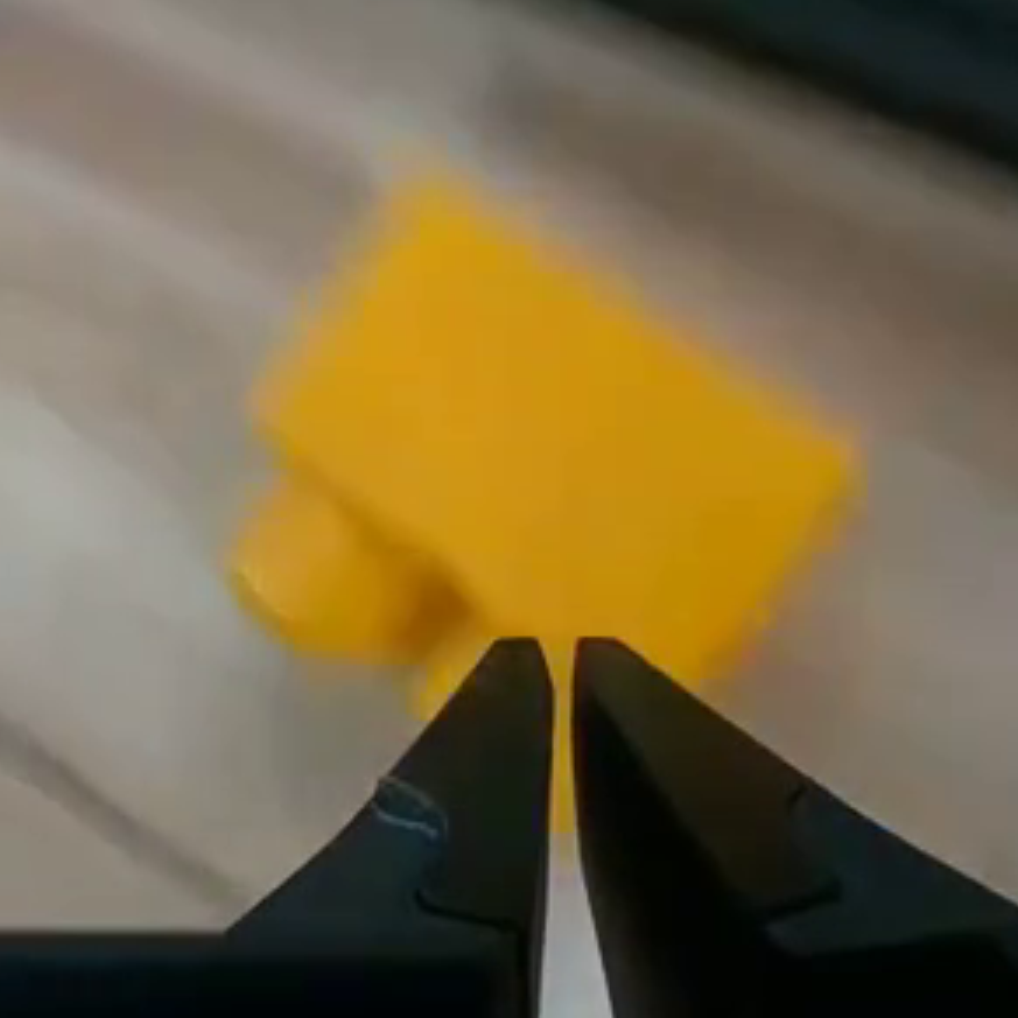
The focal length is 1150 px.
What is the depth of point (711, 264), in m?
0.144
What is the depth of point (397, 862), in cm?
6.4
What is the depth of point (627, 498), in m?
0.116
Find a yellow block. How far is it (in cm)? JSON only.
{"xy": [547, 456], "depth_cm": 11.8}
